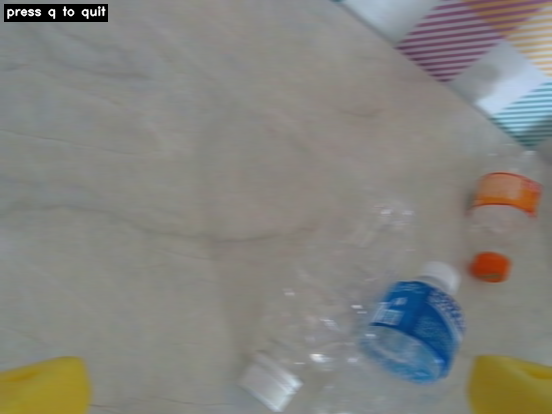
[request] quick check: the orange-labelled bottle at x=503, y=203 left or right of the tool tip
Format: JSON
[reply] {"estimate": "right"}
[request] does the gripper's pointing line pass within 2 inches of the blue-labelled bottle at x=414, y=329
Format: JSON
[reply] {"estimate": false}
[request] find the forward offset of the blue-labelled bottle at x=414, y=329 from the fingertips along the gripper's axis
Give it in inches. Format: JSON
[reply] {"estimate_in": 5.0}
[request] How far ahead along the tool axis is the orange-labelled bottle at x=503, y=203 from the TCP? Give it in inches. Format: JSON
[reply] {"estimate_in": 11.3}
